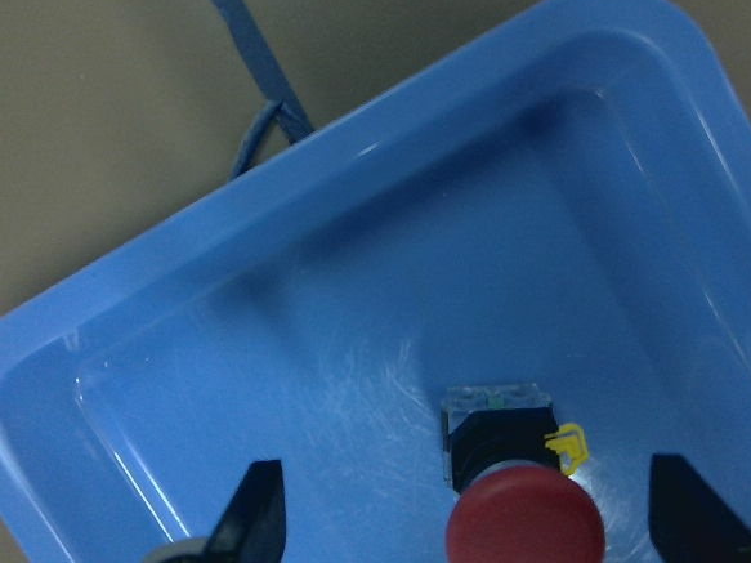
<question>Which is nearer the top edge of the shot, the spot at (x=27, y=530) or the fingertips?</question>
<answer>The fingertips.</answer>
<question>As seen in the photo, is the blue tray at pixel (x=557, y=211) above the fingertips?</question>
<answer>Yes.</answer>
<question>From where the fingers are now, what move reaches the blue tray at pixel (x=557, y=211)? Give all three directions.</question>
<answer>3.5 cm right / 6.7 cm up / 4.9 cm forward.</answer>
